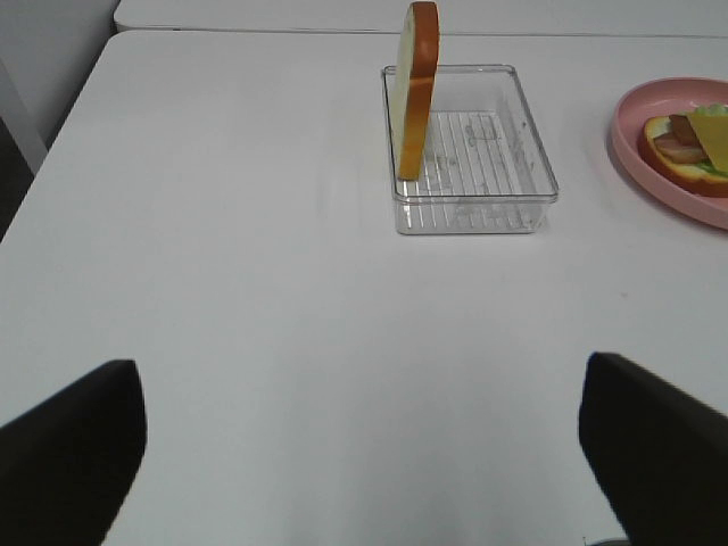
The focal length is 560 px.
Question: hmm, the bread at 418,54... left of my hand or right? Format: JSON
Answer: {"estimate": "right"}

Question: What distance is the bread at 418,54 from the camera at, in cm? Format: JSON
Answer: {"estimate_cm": 44.2}

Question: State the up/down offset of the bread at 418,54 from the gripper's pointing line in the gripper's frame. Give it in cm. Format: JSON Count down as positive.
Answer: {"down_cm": -5.8}

